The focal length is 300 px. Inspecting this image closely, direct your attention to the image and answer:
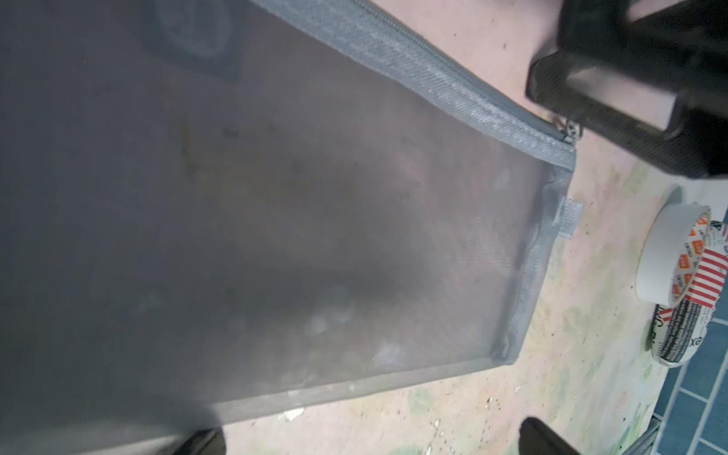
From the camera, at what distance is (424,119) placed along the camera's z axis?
0.11m

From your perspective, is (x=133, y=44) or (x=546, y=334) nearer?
(x=133, y=44)

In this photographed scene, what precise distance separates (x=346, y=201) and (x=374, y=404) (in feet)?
0.28

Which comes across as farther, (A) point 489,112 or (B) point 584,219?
(B) point 584,219

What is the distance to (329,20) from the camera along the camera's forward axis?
85 mm

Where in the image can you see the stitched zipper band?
(417,63)

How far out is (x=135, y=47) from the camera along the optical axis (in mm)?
67

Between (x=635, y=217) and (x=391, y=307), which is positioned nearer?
(x=391, y=307)

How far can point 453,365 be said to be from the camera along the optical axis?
147mm

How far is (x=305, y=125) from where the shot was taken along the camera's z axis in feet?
0.29

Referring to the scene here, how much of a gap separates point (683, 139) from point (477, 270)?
0.282 ft

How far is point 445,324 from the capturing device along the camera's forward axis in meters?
0.14

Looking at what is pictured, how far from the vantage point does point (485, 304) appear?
0.15m

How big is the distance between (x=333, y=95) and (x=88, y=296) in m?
0.08

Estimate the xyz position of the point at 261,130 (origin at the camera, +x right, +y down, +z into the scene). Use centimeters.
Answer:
(-2.7, -2.4, 8.2)

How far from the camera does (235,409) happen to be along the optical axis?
0.304ft

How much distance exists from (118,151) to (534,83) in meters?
0.15

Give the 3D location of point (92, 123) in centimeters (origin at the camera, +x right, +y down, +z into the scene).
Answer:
(-5.6, -2.0, 6.6)
